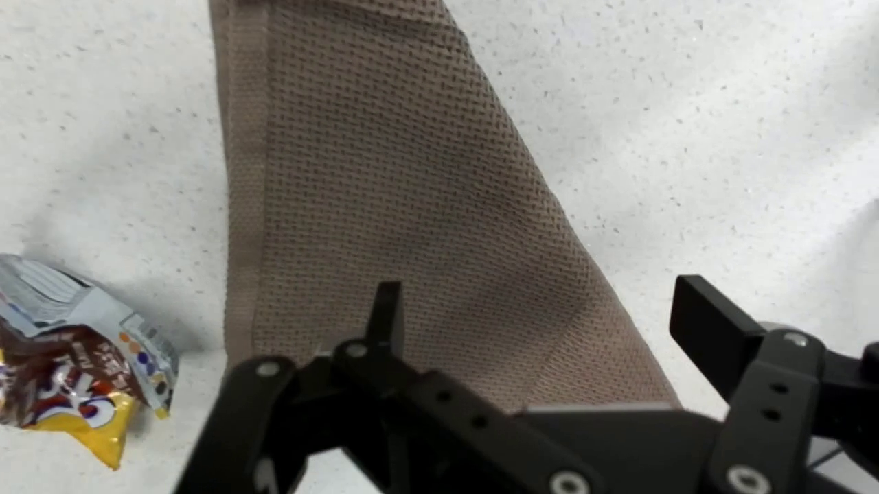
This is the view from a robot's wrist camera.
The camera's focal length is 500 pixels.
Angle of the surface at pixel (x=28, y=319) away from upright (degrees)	11 deg
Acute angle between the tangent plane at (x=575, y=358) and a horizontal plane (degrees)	24 deg
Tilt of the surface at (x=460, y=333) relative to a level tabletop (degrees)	3 deg
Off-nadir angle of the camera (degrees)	30 deg
